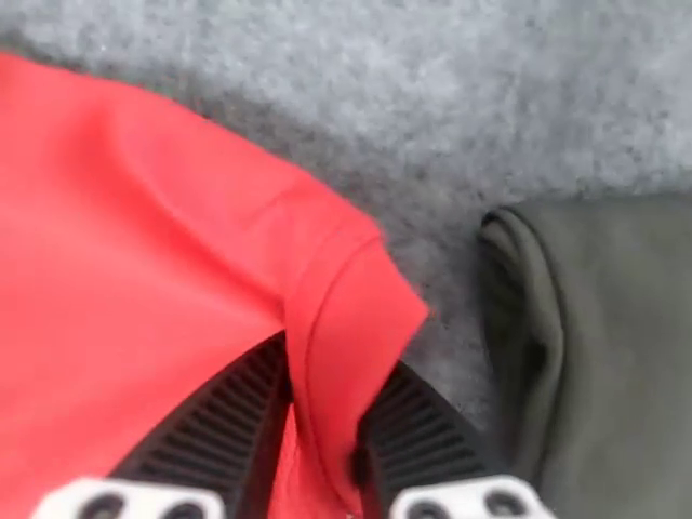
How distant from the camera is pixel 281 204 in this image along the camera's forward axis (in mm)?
124

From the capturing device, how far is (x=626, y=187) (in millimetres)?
142

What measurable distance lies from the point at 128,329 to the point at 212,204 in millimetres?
39

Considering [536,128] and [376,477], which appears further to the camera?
[536,128]

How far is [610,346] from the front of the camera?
116 mm

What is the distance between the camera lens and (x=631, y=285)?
0.384 feet

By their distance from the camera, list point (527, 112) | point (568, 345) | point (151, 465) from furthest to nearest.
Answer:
1. point (527, 112)
2. point (568, 345)
3. point (151, 465)

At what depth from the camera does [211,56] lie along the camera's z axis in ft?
0.41

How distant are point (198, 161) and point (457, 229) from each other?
72mm

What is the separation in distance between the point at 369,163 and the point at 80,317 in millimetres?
85

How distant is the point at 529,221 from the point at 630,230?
0.089ft

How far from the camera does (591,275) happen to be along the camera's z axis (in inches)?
4.46

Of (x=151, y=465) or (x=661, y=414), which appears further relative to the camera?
(x=661, y=414)

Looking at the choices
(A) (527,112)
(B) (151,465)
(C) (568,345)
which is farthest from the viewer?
(A) (527,112)

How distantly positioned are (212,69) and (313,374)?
0.265ft

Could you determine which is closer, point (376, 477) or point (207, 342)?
point (376, 477)

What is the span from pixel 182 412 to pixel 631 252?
107 millimetres

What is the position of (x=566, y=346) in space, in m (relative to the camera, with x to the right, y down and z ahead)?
(0.047, 0.020, 0.111)

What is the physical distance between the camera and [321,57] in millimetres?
126

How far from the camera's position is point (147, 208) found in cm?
12.2

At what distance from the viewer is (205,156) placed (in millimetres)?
122

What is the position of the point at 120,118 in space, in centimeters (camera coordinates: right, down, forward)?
(-5.7, -3.4, 11.8)

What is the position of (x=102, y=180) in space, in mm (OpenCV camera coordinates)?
(-62, -20, 121)
